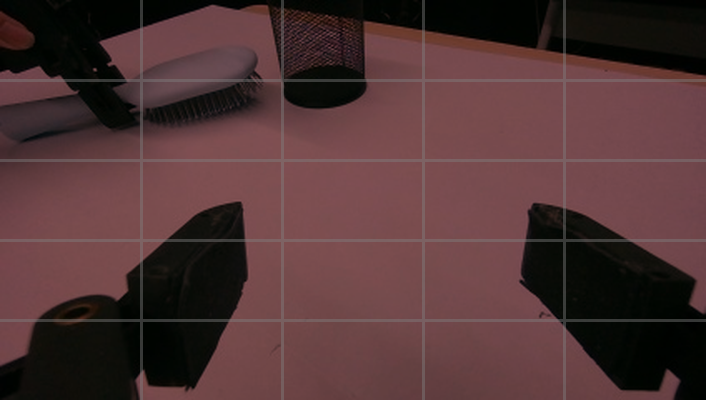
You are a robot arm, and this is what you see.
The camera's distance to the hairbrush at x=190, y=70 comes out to 312 millimeters.
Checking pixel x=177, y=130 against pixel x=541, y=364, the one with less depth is pixel x=541, y=364.
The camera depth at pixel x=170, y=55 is 454 millimeters.
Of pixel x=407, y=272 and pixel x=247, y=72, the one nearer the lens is pixel x=407, y=272.
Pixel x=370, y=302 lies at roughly 187 millimeters from the camera.
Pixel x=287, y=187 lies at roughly 257 millimeters from the camera.
